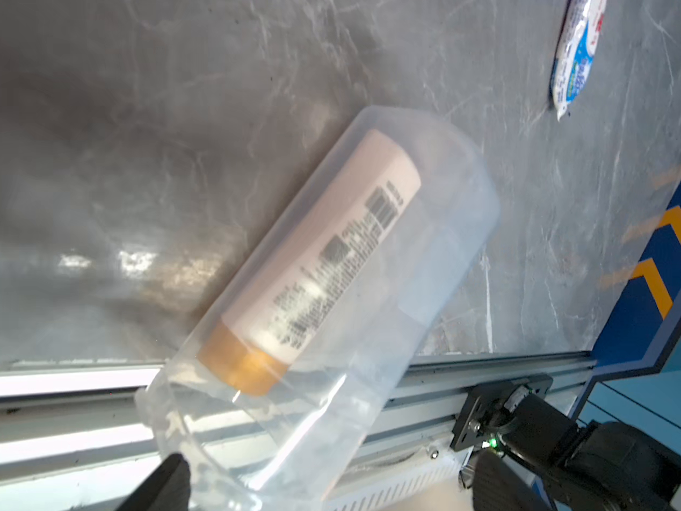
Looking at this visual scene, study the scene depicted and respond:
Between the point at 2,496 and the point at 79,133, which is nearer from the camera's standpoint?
the point at 79,133

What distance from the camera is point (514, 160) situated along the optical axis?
25.9 cm

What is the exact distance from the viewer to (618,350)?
60.8 centimetres

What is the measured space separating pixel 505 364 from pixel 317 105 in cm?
33.9

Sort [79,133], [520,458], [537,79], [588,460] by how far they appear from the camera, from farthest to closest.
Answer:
1. [520,458]
2. [588,460]
3. [537,79]
4. [79,133]

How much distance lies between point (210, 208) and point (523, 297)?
31.2 centimetres

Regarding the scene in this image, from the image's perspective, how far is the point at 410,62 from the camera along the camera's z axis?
176 millimetres

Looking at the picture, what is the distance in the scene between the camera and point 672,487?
29.9cm

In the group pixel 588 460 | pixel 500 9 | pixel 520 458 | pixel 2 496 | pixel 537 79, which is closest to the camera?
pixel 2 496

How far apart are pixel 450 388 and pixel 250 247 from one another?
0.251 metres

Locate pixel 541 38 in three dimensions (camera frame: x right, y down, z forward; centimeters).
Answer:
(12.3, -12.5, 22.9)

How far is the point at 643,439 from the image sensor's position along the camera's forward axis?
325 millimetres

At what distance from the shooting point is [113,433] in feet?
0.494

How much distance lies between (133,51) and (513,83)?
210mm

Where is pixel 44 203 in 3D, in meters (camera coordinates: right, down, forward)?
(-0.092, -0.015, 0.110)

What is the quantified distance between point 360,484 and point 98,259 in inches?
10.13

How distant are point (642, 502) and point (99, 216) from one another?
0.411 metres

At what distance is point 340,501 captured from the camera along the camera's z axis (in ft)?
0.907

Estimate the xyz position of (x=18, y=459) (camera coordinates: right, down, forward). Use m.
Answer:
(-0.122, 0.073, 0.131)

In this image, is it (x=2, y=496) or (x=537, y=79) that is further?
(x=537, y=79)

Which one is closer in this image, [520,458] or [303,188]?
[303,188]

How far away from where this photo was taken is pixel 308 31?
14.2 centimetres

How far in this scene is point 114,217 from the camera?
123mm
